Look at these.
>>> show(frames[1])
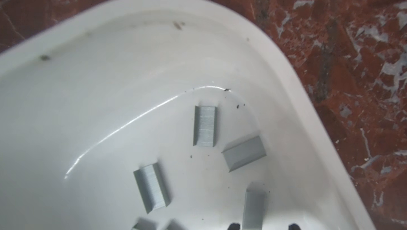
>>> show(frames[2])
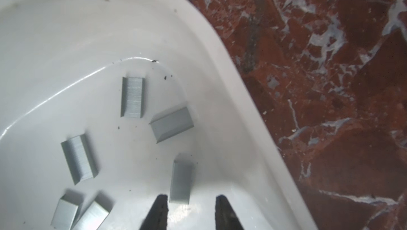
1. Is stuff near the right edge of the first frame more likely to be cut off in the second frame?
no
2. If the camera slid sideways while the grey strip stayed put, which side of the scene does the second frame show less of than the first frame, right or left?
left
